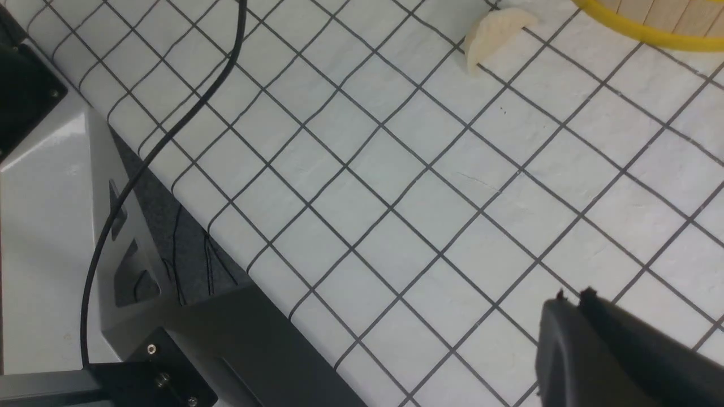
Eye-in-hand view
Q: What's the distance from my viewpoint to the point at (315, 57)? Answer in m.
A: 0.407 m.
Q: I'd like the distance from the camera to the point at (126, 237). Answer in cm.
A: 47.2 cm.
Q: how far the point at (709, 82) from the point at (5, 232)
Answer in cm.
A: 55.8 cm.
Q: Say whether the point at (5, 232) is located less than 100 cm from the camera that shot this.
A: Yes.
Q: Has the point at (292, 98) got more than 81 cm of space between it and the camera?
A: No.
